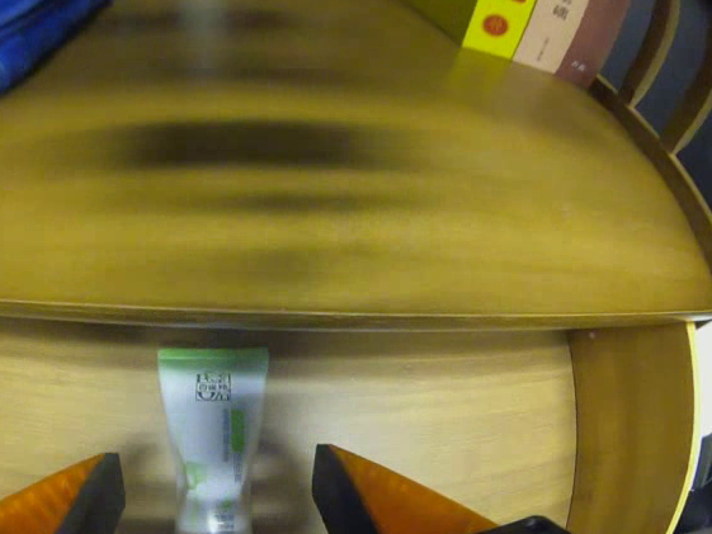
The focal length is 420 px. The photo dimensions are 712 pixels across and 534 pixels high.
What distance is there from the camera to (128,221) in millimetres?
104

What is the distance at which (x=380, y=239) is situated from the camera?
12.1 centimetres

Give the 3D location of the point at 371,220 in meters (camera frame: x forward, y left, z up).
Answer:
(0.124, -0.005, 0.016)

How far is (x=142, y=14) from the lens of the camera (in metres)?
0.181

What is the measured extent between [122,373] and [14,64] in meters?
0.187

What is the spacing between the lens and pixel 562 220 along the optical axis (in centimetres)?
15.1

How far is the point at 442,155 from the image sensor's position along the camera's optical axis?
0.150 metres

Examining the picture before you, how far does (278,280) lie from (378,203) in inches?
1.73

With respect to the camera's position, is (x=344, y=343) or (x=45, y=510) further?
(x=344, y=343)

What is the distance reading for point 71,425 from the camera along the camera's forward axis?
0.526 feet

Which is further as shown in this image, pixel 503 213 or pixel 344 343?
pixel 344 343

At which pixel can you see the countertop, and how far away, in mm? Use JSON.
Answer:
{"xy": [232, 204], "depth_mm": 115}

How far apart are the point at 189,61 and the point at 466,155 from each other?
0.125 m

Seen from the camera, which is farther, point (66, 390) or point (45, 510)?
point (66, 390)

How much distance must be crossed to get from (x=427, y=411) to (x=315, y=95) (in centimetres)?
18.6

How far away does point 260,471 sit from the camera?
0.586 feet

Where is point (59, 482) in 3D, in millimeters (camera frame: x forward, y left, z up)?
(89, 88, -80)

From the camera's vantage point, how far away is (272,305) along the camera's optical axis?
103 millimetres
